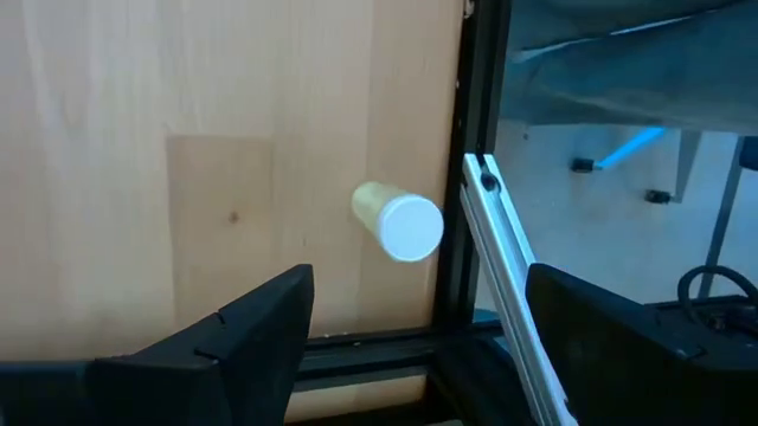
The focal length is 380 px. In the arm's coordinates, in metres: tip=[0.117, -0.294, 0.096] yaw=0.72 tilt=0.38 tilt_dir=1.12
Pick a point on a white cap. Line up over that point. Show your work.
White cap: pixel (409, 220)
Spot straight below the gripper: (333, 215)
Offset right in the image ≈ 0.016 m
Offset up in the image ≈ 0.009 m
Image right, in the arm's axes = (cos(yaw), sin(yaw)) = (cos(0.72), sin(0.72)) = (0.752, 0.659)
Image up, in the arm's axes = (-sin(yaw), cos(yaw)) = (-0.659, 0.752)
Move = offset right * image right + offset up * image up = 0.016 * (0.752, 0.659) + 0.009 * (-0.659, 0.752) = (0.006, 0.017) m
Goal = tip + move = (0.117, -0.294) + (0.006, 0.017) = (0.123, -0.277) m
Distance to move = sqrt(0.006^2 + 0.017^2) = 0.018 m
Already lined up (within 0.02 m)? 0.018 < 0.02, so yes
